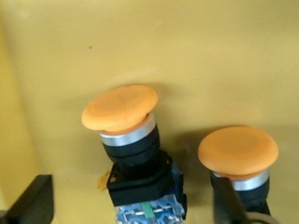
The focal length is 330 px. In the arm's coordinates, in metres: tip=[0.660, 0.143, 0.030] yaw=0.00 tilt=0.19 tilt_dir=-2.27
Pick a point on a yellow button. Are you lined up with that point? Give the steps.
Yellow button: pixel (139, 160)
Spot straight below the gripper: (136, 188)
Error right in the image ≈ 0.002 m
Error up in the image ≈ 0.015 m
Image right, in the arm's axes = (cos(yaw), sin(yaw)) = (cos(0.00), sin(0.00)) = (1.000, 0.000)
Image up, in the arm's axes = (-sin(yaw), cos(yaw)) = (0.000, 1.000)
Move = error right × image right + error up × image up = 0.002 × (1.000, 0.000) + 0.015 × (0.000, 1.000) = (0.002, 0.015) m
New position = tip + move = (0.660, 0.143) + (0.002, 0.015) = (0.662, 0.158) m
Length of the move = √(0.002² + 0.015²) = 0.015 m
Lined up (within 0.02 m)? 0.015 < 0.02, so yes
